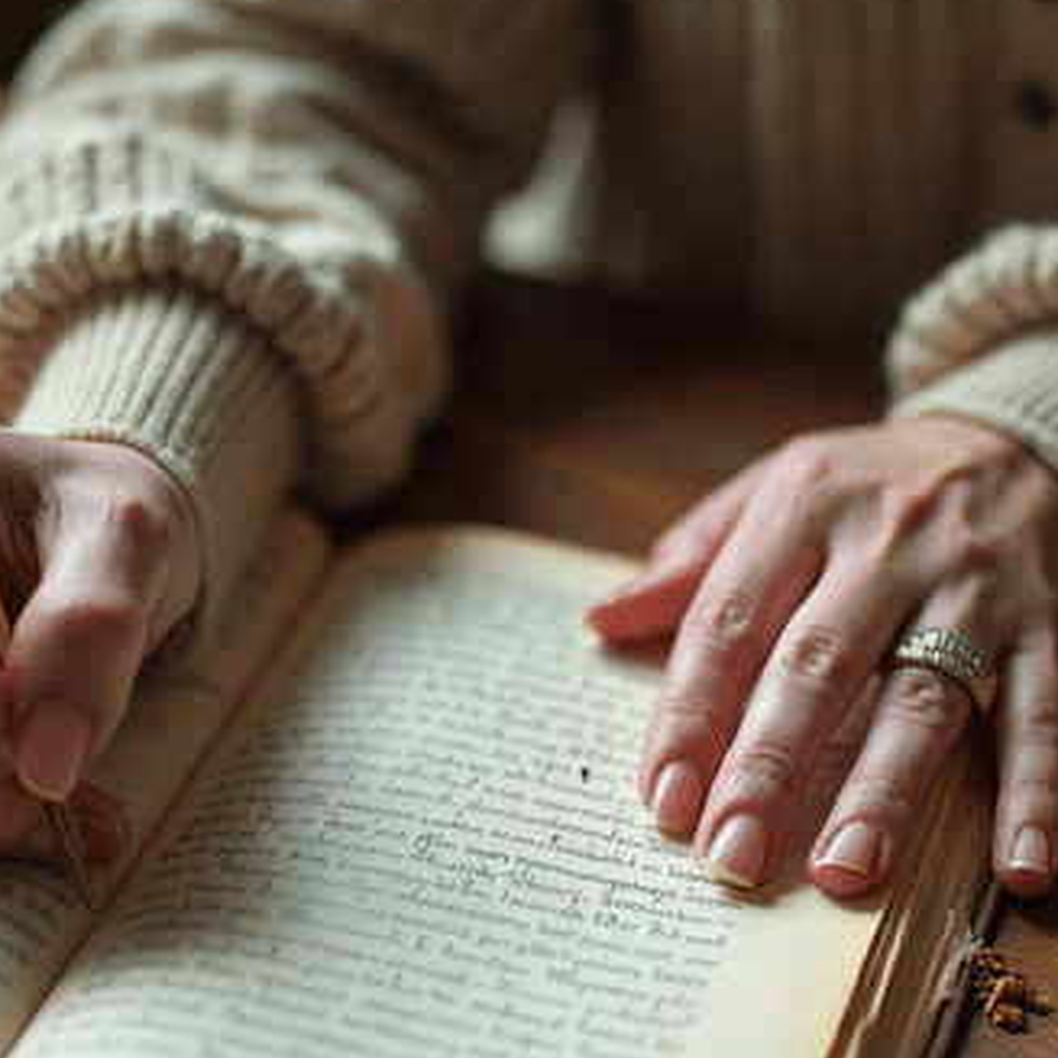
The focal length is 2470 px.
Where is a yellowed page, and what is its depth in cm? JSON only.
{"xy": [454, 936], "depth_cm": 44.7}
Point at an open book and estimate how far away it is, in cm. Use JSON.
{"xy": [260, 969], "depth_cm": 43.7}
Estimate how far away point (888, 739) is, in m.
0.491
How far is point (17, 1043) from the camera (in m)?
0.431
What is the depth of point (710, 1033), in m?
0.427
